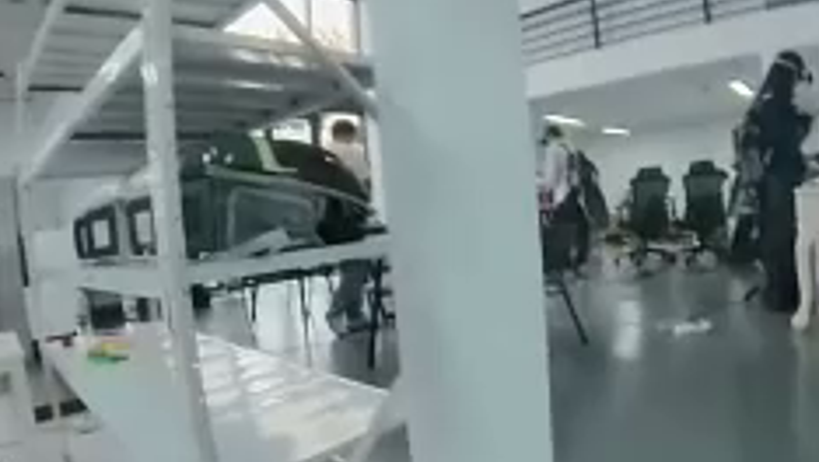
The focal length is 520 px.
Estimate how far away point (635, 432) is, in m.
1.87
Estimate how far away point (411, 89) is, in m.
1.02
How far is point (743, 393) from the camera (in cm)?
197.8
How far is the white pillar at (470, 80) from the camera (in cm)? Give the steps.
True size ~ 32.6 cm
Endpoints: (374, 89), (528, 76)
Size in the image = sqrt((528 - 374)**2 + (89 - 76)**2) = 155 px
Distance = focal length * true size / size in the image = 520 * 32.6 / 155 = 109.4 cm
